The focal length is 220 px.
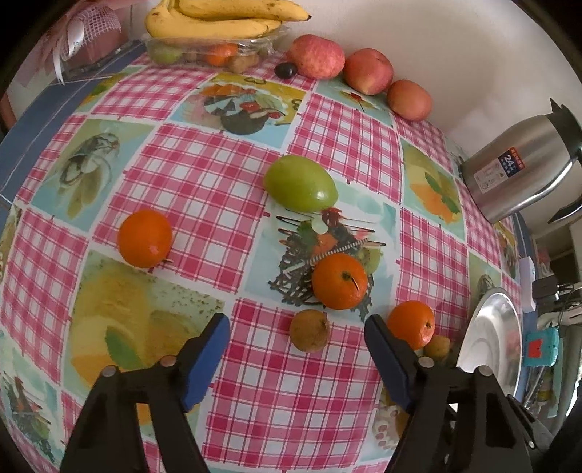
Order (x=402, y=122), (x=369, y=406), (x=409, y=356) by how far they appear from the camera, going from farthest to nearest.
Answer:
(x=402, y=122)
(x=369, y=406)
(x=409, y=356)

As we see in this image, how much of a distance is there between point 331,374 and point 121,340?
0.477 ft

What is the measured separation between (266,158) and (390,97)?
0.795ft

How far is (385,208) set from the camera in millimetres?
194

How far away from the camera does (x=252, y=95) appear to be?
190 millimetres

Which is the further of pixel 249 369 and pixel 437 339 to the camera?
pixel 437 339

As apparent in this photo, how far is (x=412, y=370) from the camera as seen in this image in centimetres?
7.0

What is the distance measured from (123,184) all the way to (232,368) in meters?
0.160

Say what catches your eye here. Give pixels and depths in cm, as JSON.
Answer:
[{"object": "small brown fruit", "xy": [310, 330], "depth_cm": 12.3}, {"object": "green fruit", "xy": [300, 184], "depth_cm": 13.9}]

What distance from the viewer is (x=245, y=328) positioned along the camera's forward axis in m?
0.133

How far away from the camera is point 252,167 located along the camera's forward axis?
0.167 m

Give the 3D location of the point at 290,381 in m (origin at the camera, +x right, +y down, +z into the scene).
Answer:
(-0.003, 0.083, 0.131)

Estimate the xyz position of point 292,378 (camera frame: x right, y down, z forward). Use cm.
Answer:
(-0.2, 8.1, 13.2)

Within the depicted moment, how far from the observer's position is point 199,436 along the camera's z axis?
0.100 metres

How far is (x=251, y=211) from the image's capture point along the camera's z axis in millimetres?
157

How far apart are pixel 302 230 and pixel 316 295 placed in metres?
0.051

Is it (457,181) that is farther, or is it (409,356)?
(457,181)

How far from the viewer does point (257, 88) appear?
0.196 metres
